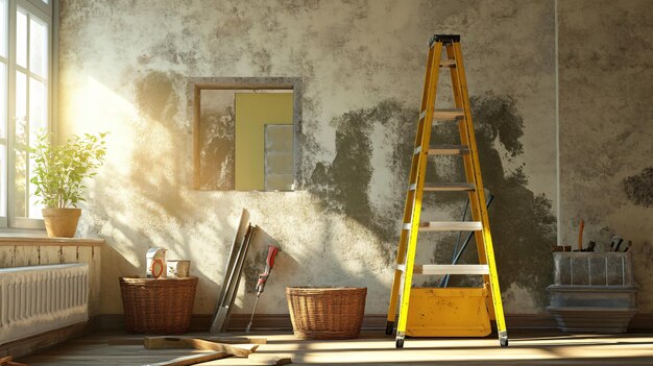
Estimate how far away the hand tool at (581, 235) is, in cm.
670.3
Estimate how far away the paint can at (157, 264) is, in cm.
671.1
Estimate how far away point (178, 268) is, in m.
6.812
